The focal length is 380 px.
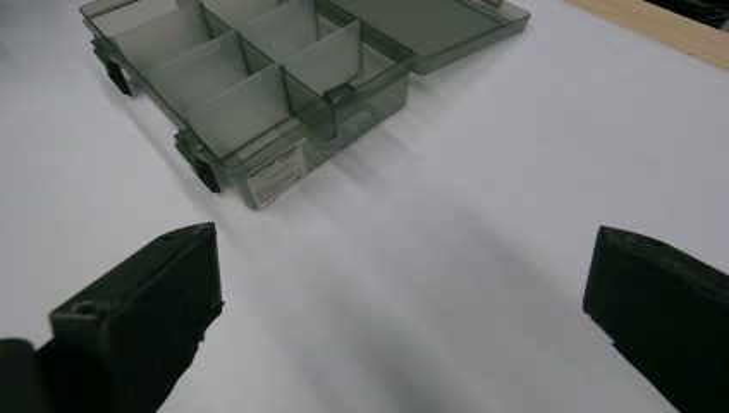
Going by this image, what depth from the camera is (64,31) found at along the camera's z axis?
1.035 ft

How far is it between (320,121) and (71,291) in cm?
15.5

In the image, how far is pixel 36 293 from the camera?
0.623 feet

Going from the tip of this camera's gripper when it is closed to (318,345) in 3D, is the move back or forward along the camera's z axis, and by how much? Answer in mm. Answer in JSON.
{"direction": "forward", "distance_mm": 61}

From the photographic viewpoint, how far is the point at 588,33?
0.301 meters

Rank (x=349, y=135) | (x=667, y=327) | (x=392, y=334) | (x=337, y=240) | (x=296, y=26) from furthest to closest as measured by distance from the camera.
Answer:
(x=296, y=26) → (x=349, y=135) → (x=337, y=240) → (x=392, y=334) → (x=667, y=327)

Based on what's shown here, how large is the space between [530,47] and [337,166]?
0.189m

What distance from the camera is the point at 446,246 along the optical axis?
0.656ft

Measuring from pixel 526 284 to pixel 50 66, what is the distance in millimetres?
373

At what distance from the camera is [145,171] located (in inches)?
9.12

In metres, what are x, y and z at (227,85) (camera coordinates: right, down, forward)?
(-0.095, -0.084, 0.259)

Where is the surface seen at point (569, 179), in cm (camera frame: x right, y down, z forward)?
(12.3, -1.6, 22.2)

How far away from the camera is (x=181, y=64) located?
0.227m

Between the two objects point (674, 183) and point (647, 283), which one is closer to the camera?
point (647, 283)

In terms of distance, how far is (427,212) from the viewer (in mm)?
212

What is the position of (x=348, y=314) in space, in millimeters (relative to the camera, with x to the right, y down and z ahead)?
(-8, 52, 181)

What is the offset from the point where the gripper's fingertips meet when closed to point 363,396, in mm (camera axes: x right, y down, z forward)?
(-9, 76, 49)

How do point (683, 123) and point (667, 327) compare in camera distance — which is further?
point (683, 123)

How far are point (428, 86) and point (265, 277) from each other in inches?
6.89

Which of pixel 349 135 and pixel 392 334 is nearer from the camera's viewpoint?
pixel 392 334

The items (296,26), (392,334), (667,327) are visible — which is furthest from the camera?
(296,26)

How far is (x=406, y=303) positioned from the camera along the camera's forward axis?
0.184 m

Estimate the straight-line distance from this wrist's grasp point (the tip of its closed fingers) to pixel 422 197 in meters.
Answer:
0.109

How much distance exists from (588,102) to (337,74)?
0.175m

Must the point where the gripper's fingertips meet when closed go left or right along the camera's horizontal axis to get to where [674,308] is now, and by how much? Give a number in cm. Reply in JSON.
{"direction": "right", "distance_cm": 4.8}

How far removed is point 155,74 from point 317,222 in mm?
131

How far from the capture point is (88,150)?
0.793ft
